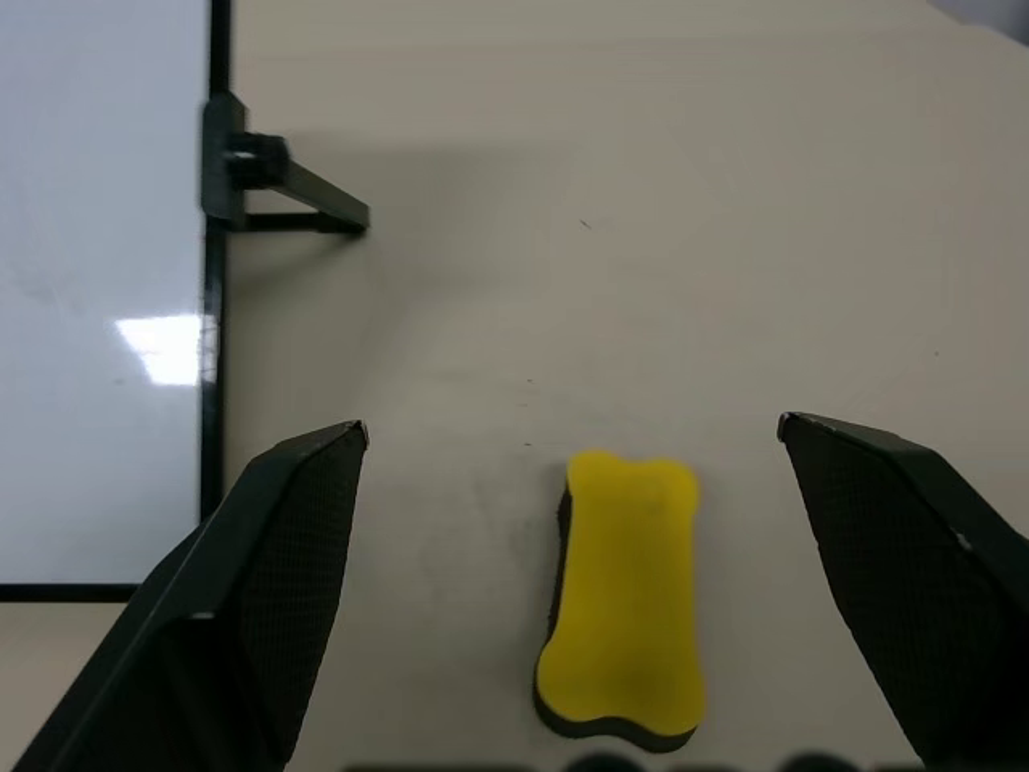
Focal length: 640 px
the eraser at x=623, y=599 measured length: 2.8 in
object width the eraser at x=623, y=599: 1.4 in
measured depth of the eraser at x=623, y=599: 6.3 in
